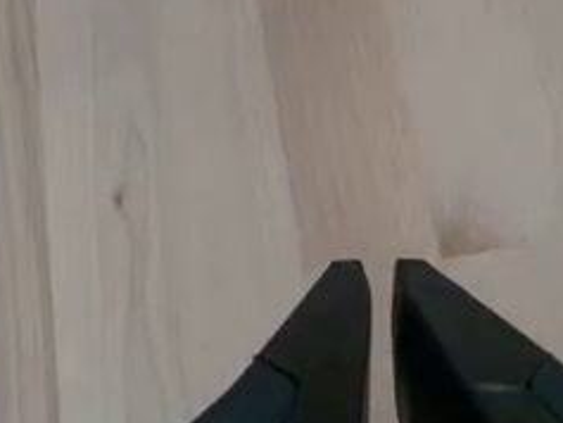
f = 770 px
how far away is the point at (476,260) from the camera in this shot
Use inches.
About 10 in
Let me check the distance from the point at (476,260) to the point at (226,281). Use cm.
About 9 cm
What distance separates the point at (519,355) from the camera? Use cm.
About 8 cm
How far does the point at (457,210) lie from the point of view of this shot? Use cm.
About 26 cm
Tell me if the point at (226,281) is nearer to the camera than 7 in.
No
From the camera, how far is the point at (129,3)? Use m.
About 0.31 m
